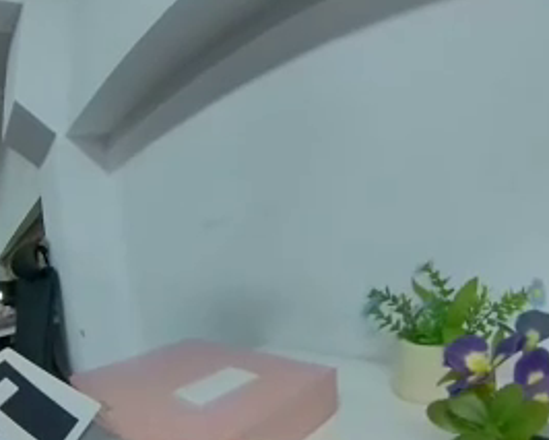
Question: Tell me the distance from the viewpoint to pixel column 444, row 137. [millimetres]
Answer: 438 millimetres or so.

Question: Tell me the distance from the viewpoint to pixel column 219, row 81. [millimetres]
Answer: 730 millimetres or so.

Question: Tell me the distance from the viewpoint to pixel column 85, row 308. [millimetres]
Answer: 1007 millimetres or so.

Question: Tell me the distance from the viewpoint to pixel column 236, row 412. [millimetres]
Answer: 260 millimetres or so.

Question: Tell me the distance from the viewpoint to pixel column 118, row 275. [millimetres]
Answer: 1086 millimetres or so.

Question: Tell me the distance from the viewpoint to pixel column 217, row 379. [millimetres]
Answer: 335 millimetres or so.

